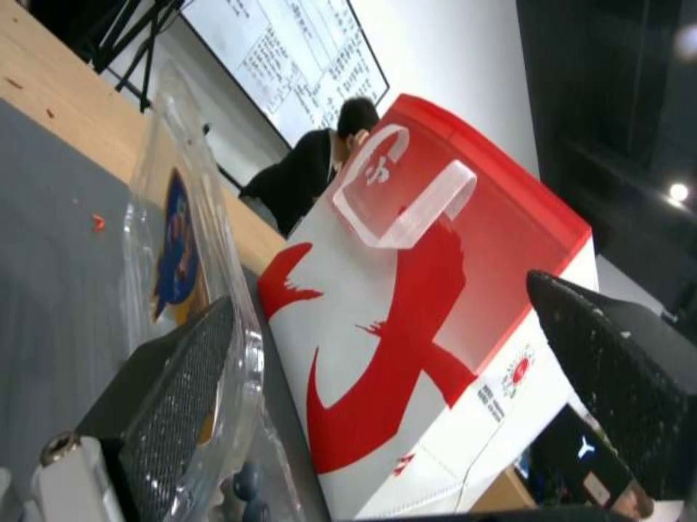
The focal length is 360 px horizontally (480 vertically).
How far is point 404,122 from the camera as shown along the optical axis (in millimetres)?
424

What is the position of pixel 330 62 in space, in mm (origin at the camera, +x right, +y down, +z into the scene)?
(-148, -1249, 2887)

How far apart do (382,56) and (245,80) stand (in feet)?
3.853

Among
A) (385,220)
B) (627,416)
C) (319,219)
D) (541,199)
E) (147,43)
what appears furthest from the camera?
(147,43)

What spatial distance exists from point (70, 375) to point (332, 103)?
3.070 meters

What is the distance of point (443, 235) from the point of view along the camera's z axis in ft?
1.099

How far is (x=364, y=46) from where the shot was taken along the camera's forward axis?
2.961 m

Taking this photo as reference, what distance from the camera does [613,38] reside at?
3137 mm

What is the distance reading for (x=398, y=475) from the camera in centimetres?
29.7

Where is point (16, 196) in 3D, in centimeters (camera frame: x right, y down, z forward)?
(-23.4, -3.7, 24.6)

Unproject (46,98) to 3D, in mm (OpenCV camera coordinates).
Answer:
(-313, -130, 361)

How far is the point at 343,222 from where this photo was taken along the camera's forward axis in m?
0.426

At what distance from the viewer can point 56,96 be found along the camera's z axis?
0.382 meters

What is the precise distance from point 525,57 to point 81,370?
4275 mm

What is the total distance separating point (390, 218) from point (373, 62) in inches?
117.35

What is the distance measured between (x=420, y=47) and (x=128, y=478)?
3.476 meters

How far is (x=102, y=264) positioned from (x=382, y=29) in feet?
10.075

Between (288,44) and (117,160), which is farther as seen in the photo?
(288,44)

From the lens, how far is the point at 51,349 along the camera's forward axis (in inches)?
7.78

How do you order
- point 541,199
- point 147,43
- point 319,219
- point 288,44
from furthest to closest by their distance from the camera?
point 288,44
point 147,43
point 319,219
point 541,199

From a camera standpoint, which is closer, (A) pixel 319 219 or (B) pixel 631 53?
(A) pixel 319 219

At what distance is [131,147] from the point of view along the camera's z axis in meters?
0.458

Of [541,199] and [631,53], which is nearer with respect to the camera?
[541,199]
